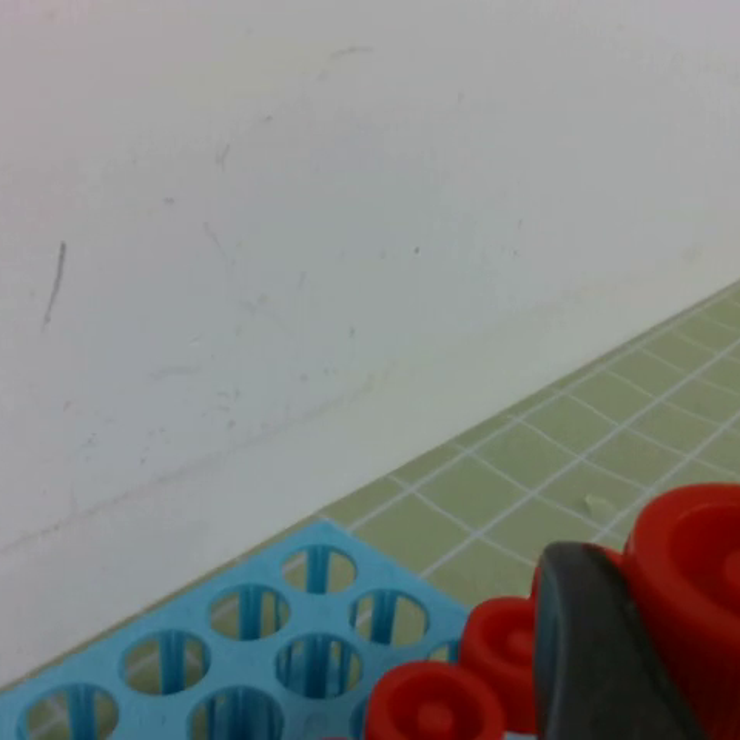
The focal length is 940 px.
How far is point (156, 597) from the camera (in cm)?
37.0
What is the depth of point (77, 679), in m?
0.264
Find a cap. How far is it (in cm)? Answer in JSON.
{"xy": [429, 700], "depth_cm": 19.8}
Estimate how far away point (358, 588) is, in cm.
30.7
